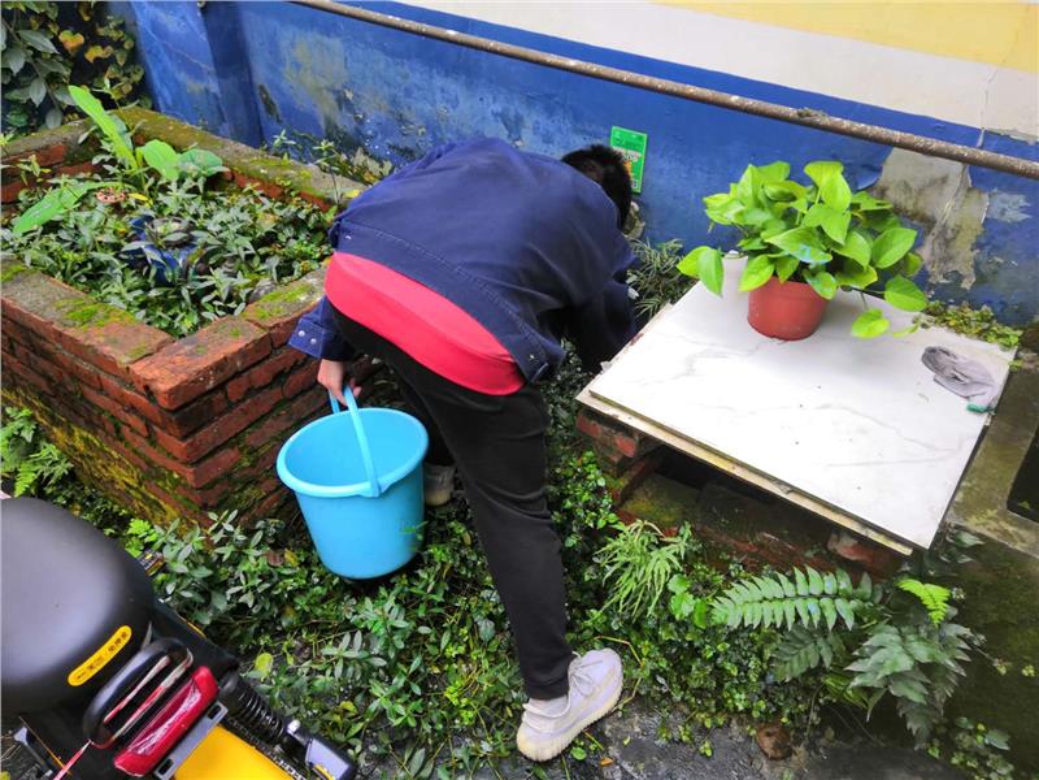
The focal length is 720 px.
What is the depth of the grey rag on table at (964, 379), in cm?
217.8
